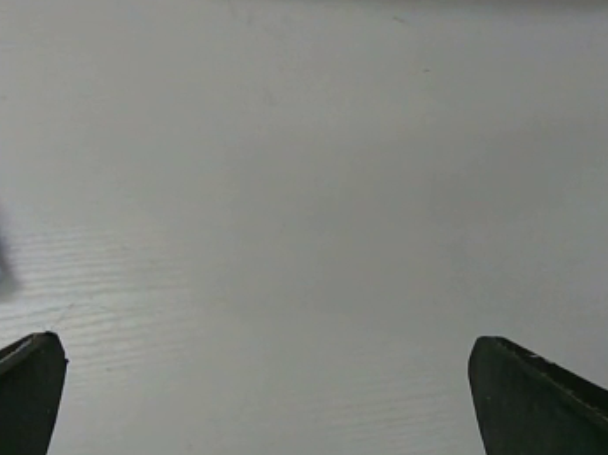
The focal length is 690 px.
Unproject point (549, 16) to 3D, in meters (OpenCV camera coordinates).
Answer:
(0.144, -0.124, 0.419)

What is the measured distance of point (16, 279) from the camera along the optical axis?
350mm

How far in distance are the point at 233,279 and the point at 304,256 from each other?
0.038 m

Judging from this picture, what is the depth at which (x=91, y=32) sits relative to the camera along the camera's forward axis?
1.320 feet

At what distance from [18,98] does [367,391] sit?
0.825 feet

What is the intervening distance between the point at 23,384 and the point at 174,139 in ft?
0.882

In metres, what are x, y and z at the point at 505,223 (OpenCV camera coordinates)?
(0.106, -0.002, 0.372)

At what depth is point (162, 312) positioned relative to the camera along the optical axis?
1.141ft

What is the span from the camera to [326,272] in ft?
1.177

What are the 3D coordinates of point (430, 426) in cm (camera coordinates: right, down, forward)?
(6.1, 9.6, 33.4)

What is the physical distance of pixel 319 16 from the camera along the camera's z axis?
41.2 cm

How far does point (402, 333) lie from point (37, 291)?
188 millimetres

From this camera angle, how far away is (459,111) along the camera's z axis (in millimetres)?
394

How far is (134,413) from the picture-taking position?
1.084 ft

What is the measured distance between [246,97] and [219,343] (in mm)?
141

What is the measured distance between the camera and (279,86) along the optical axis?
39.5 centimetres

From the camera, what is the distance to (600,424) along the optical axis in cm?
9.3

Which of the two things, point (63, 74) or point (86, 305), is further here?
point (63, 74)

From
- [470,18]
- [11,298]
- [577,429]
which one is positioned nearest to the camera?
[577,429]

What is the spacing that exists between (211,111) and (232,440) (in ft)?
0.588

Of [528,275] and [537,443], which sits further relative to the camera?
[528,275]

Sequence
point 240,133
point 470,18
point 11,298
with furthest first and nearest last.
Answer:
point 470,18 > point 240,133 > point 11,298

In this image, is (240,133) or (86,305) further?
(240,133)
